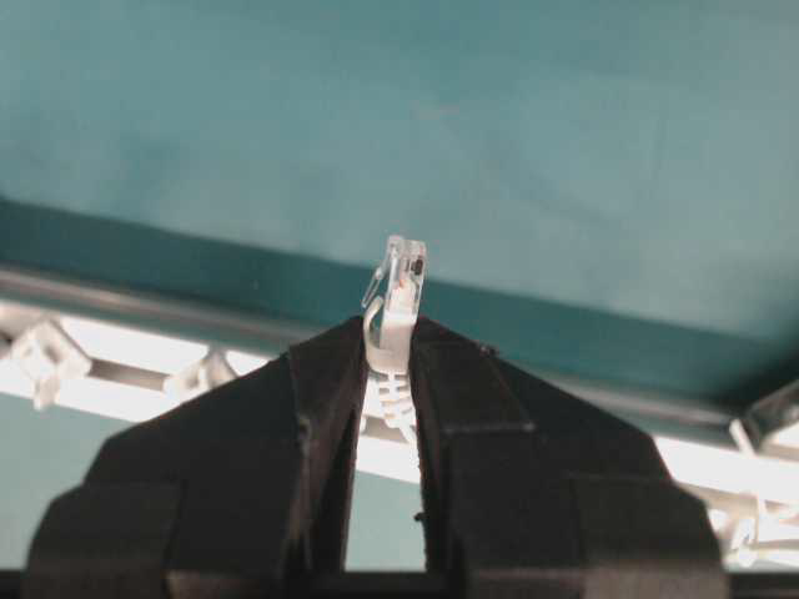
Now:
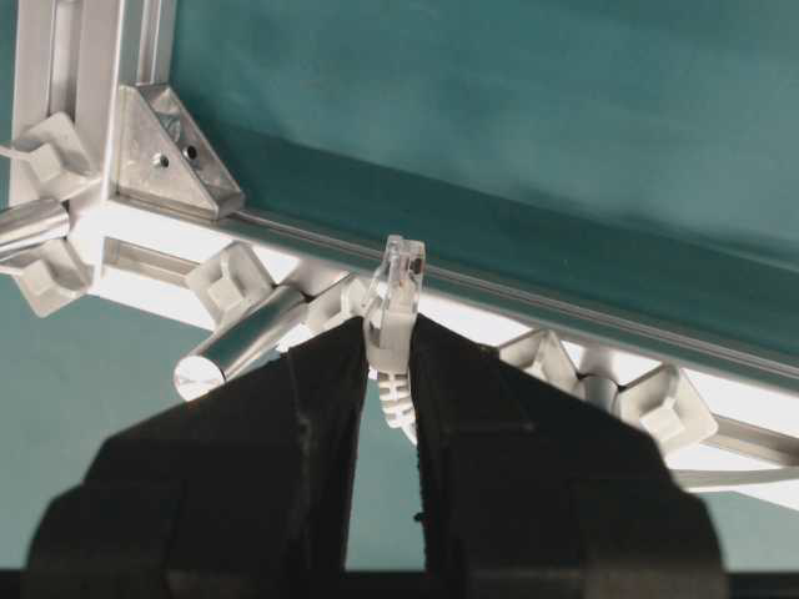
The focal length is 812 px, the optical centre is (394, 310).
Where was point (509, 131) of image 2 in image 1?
[187, 173]
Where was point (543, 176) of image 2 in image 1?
[222, 210]
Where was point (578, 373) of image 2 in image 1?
hidden
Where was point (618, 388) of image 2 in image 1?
hidden
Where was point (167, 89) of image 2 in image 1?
out of view
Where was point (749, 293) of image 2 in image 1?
hidden
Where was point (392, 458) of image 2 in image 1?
hidden
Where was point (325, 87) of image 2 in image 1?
[27, 145]
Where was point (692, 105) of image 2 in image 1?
[331, 140]
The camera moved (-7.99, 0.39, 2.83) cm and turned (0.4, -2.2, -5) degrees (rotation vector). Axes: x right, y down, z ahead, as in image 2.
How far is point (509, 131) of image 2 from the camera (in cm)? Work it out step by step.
In image 1: (187, 173)
Lens distortion: small
Without the rotation = (187, 173) rotated by (-0.4, 2.2, 5) degrees = (232, 164)
Shift in x = 232 − 509 = -277 px
Pixels from centre = 232 − 394 = -162 px
Depth = (focal length × move right − pixels from centre × move ahead) ÷ shift = (812 × (-7.99) − (-162) × 2.83) ÷ (-277) = (-6487.88 − (-458.46)) ÷ (-277) = -6029.42 ÷ (-277) = 21.8 cm
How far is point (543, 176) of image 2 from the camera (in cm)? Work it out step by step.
In image 1: (222, 210)
Lens distortion: small
Without the rotation = (222, 210) rotated by (-0.4, 2.2, 5) degrees = (263, 203)
Shift in x = 263 − 543 = -280 px
Pixels from centre = 263 − 394 = -131 px
Depth = (focal length × move right − pixels from centre × move ahead) ÷ shift = (812 × (-7.99) − (-131) × 2.83) ÷ (-280) = (-6487.88 − (-370.73)) ÷ (-280) = -6117.15 ÷ (-280) = 21.8 cm
